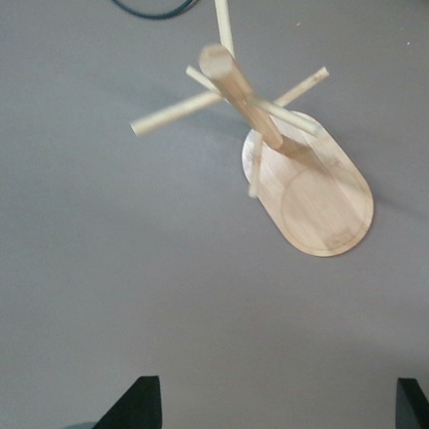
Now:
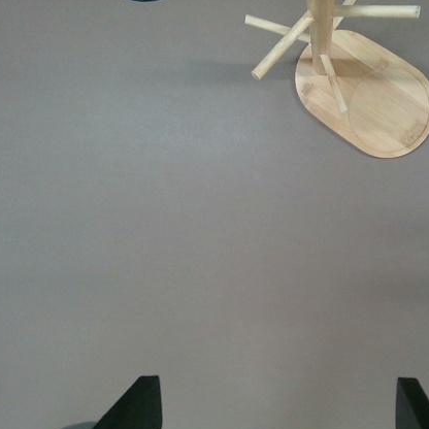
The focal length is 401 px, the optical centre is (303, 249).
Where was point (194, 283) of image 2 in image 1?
[72, 298]
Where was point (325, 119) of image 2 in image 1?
[259, 191]
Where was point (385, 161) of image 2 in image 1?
[302, 255]
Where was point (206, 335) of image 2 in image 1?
[63, 356]
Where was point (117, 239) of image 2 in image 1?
[13, 224]
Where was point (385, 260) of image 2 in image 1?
[269, 352]
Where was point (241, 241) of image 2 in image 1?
[135, 276]
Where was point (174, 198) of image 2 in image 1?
[86, 208]
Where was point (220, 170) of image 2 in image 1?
[141, 199]
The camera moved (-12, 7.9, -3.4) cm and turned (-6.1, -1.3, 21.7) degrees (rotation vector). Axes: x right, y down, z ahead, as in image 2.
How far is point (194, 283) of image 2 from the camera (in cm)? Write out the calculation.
Match in image 1: (72, 298)
Lens distortion: small
Without the rotation = (72, 298) rotated by (6.1, 1.3, -21.7) degrees = (113, 333)
Disparity in x = 113 - 194 = -81 px
Pixels from centre = 113 - 303 = -190 px
Depth = (focal length · move right - pixels from centre · move ahead) / disparity = (401 · (-12) - (-190) · (-3.4)) / (-81) = (-4812 - 646) / (-81) = -5458 / (-81) = 67.4 cm
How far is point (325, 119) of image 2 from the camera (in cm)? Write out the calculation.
Match in image 1: (259, 191)
Lens distortion: small
Without the rotation = (259, 191) rotated by (6.1, 1.3, -21.7) degrees = (241, 167)
Disparity in x = 241 - 325 = -84 px
Pixels from centre = 241 - 303 = -62 px
Depth = (focal length · move right - pixels from centre · move ahead) / disparity = (401 · (-12) - (-62) · (-3.4)) / (-84) = (-4812 - 210.8) / (-84) = -5022.8 / (-84) = 59.8 cm
